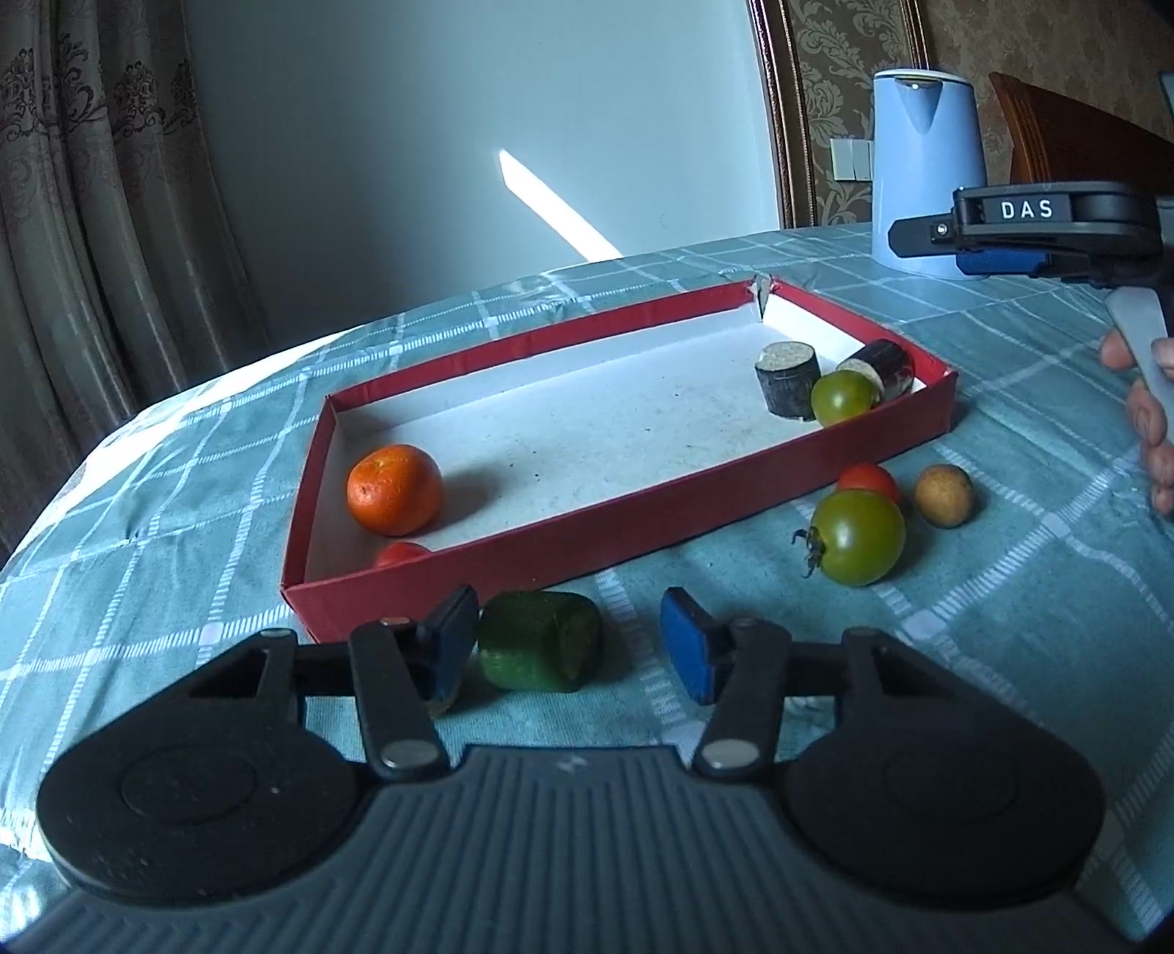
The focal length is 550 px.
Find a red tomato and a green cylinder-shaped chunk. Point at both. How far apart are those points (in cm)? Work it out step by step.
Red tomato: pixel (869, 481), depth ≈ 18.5 cm
Green cylinder-shaped chunk: pixel (539, 649), depth ≈ 14.8 cm
Offset across the image ≈ 12.9 cm
Depth offset = 18.5 - 14.8 = 3.7 cm
Straight-line distance = sqrt(offset across the image^2 + depth offset^2) = sqrt(12.9^2 + 3.7^2) = 13.4 cm
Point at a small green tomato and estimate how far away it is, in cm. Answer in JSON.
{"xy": [844, 396], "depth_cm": 23.0}
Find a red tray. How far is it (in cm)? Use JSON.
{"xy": [616, 506], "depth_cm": 18.6}
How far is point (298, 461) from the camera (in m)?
0.318
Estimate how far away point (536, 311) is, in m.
0.491
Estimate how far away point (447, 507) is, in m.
0.251
